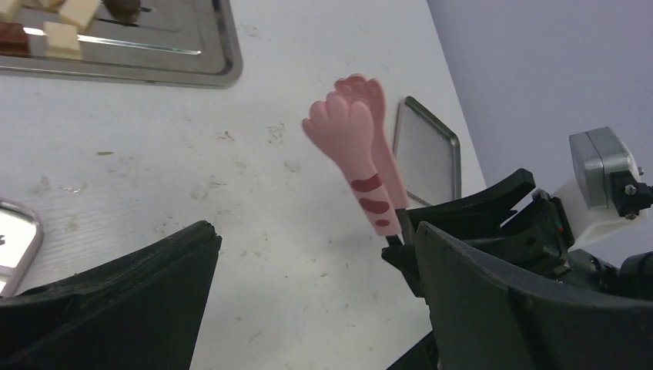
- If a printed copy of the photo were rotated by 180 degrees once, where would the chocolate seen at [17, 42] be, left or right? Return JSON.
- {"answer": "right"}
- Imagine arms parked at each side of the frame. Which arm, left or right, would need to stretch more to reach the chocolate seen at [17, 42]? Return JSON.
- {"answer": "right"}
